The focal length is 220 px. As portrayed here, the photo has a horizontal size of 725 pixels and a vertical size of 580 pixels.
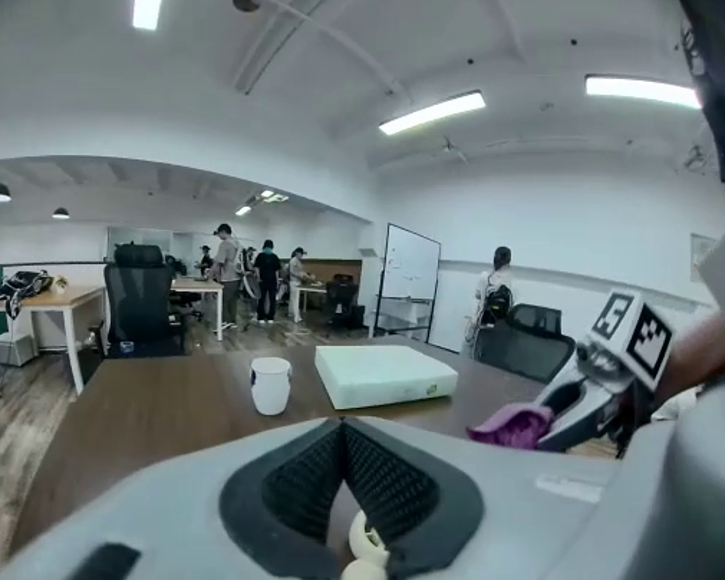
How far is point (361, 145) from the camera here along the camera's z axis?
3410 millimetres

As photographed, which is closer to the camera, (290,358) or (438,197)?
(290,358)

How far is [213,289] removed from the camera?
7.558ft

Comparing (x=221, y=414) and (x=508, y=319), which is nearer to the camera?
(x=221, y=414)

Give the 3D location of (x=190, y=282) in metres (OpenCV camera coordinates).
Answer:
(-2.438, -0.164, 2.544)

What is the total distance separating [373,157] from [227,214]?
3.86 metres

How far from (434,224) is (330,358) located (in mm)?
3451

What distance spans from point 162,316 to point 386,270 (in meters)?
2.33

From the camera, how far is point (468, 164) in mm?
3062

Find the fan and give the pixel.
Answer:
(363,554)

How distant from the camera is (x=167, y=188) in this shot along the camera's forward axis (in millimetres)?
3686

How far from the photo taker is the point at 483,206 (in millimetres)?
2966

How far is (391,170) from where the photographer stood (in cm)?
385.5

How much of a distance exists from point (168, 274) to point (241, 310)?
3404mm

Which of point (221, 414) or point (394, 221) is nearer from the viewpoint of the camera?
point (221, 414)

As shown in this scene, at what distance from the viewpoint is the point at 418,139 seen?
119.68 inches

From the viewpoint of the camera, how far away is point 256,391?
33.4cm

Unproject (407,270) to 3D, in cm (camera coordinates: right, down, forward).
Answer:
(59.8, -26.4, 292.0)
